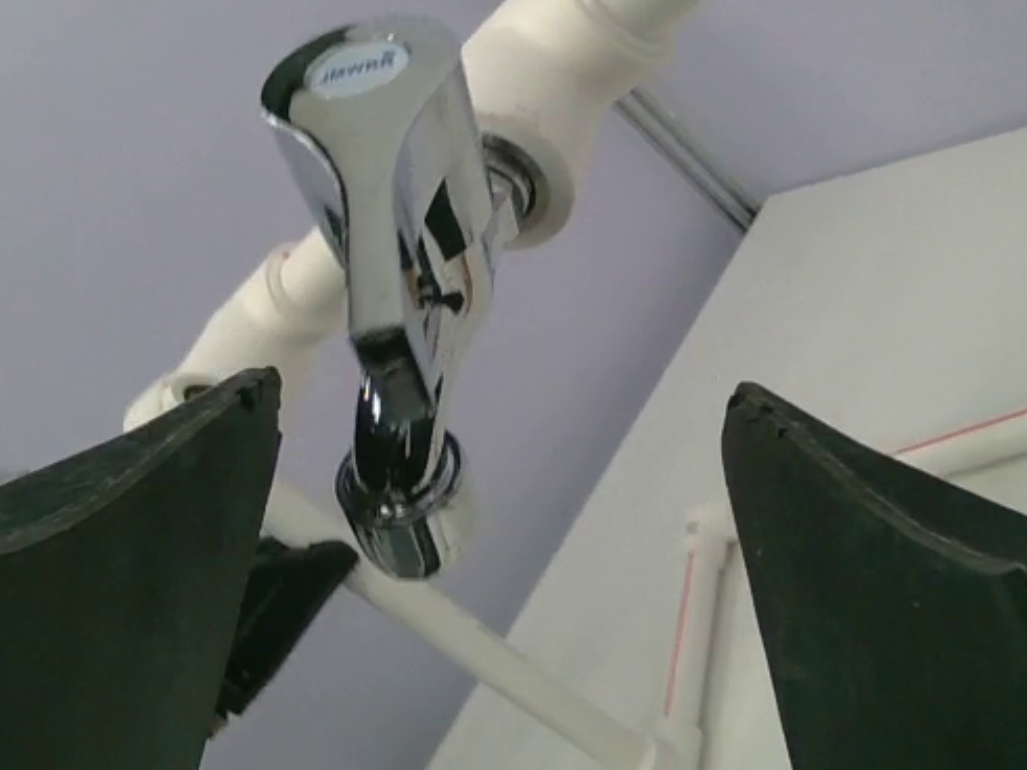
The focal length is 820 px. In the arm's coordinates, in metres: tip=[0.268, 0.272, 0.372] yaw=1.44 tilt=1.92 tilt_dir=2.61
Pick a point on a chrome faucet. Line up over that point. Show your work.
Chrome faucet: at (356, 160)
Going straight down, the gripper lands at: (495, 399)
Offset right in the image ≈ 0.022 m (measured in the arm's xy plane; from this camera angle, the point appears left of the landing spot)
Offset up in the image ≈ -0.023 m (measured in the arm's xy plane; from this camera angle, the point appears above the landing spot)
Image right, in the arm's axes = (cos(yaw), sin(yaw)) = (cos(1.44), sin(1.44)) = (0.130, 0.991)
Image up, in the arm's axes = (-sin(yaw), cos(yaw)) = (-0.991, 0.130)
Move = offset right × image right + offset up × image up = 0.022 × (0.130, 0.991) + (-0.023) × (-0.991, 0.130) = (0.026, 0.019) m
Goal = tip + move = (0.268, 0.272) + (0.026, 0.019) = (0.294, 0.291) m
Length of the move = √(0.026² + 0.019²) = 0.032 m
Lined up already (within 0.02 m)? 0.032 ≥ 0.02, so no
